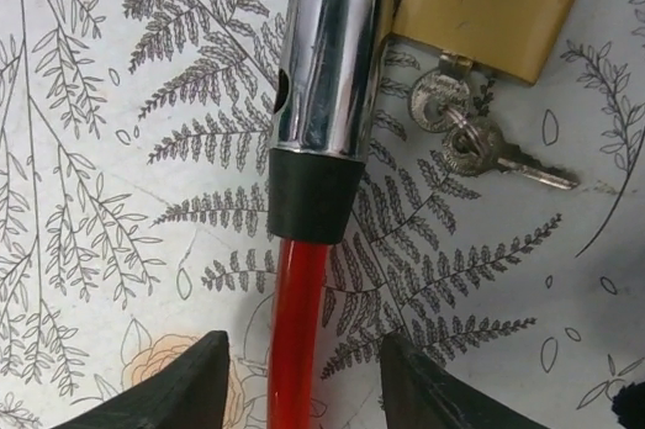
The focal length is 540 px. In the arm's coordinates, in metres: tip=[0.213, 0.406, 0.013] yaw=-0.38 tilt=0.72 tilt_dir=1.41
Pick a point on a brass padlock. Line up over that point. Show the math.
Brass padlock: at (488, 21)
Spot straight below the gripper: (304, 345)
Gap right in the picture ≈ 0.045 m
Gap up in the picture ≈ 0.081 m
Picture right, in the arm's axes = (cos(yaw), sin(yaw)) = (cos(-0.38), sin(-0.38)) = (0.929, -0.371)
Picture up, in the arm's axes = (-sin(yaw), cos(yaw)) = (0.371, 0.929)
Move = gap right · picture right + gap up · picture up = 0.045 · (0.929, -0.371) + 0.081 · (0.371, 0.929) = (0.072, 0.059) m
Target = tip + move = (0.213, 0.406) + (0.072, 0.059) = (0.285, 0.465) m
Length of the move = √(0.072² + 0.059²) = 0.093 m
Already lined up (within 0.02 m)? 0.093 ≥ 0.02, so no
